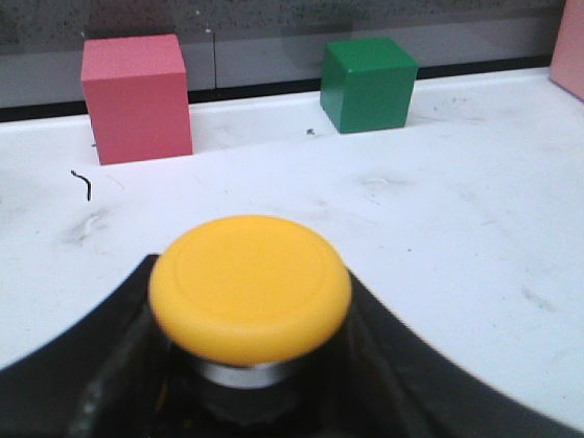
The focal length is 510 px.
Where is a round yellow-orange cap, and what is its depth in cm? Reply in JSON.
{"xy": [250, 286], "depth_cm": 9.3}
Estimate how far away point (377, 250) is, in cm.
26.4
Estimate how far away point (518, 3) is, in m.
0.40
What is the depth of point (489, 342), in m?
0.22
